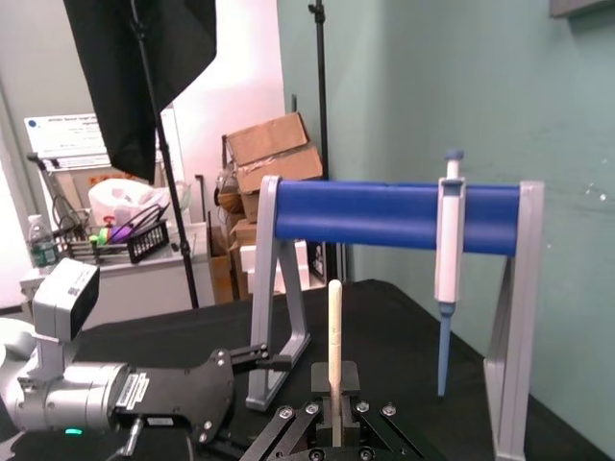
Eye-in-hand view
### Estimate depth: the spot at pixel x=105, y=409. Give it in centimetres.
I'd say 30.8 centimetres.

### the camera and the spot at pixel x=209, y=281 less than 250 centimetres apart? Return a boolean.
true

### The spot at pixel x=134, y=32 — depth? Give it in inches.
Looks like 37.9 inches.

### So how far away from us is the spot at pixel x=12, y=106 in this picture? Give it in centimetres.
Approximately 228.9 centimetres.

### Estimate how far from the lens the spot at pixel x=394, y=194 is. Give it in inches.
15.8 inches from the camera.

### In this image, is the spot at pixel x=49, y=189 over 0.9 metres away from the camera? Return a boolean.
true

